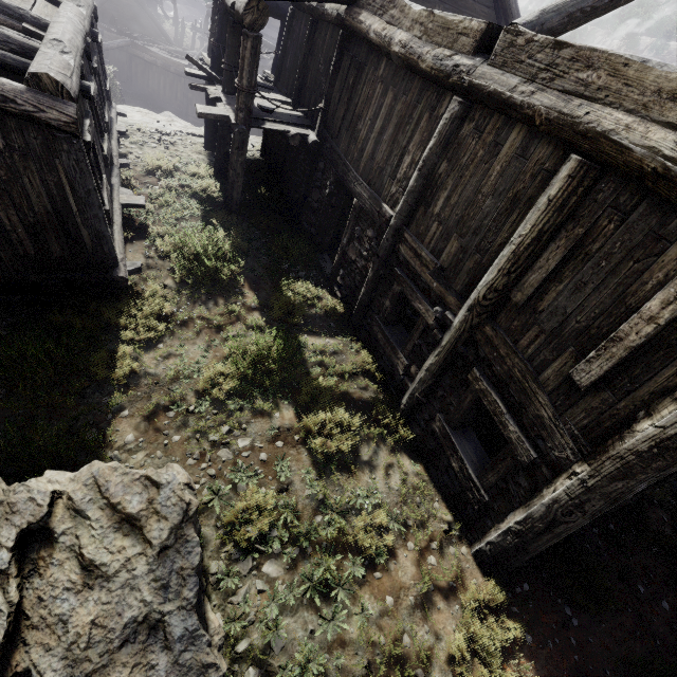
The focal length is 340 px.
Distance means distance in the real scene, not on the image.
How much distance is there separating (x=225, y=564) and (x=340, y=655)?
1.68 metres

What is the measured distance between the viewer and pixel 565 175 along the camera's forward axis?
3723 mm

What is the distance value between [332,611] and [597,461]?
356cm

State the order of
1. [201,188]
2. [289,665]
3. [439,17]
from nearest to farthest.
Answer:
1. [289,665]
2. [439,17]
3. [201,188]

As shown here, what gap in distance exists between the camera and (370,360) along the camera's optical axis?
7215 mm

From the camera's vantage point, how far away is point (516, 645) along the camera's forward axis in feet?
14.8

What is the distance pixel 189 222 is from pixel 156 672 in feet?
29.5

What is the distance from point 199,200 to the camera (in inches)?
392

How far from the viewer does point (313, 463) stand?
547 centimetres

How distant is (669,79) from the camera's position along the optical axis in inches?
120

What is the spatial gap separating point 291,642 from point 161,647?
1.58m

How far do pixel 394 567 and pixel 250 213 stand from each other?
9.56 meters

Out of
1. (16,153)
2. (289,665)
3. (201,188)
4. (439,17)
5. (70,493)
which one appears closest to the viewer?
(70,493)

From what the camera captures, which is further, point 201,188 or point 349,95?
point 201,188

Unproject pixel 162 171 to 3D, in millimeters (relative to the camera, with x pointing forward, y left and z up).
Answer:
(10531, 5480, 5183)

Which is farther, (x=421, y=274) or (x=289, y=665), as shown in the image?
(x=421, y=274)

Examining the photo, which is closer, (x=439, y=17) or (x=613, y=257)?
(x=613, y=257)

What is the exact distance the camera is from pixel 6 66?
17.6 feet

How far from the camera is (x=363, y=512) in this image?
506 cm

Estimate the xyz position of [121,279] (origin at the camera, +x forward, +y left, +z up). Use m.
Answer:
(6.39, 4.11, 1.11)

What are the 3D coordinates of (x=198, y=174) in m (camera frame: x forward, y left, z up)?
(11.16, 4.62, 5.43)

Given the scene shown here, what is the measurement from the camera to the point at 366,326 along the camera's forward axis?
24.9 ft

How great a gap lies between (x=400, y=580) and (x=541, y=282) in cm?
434
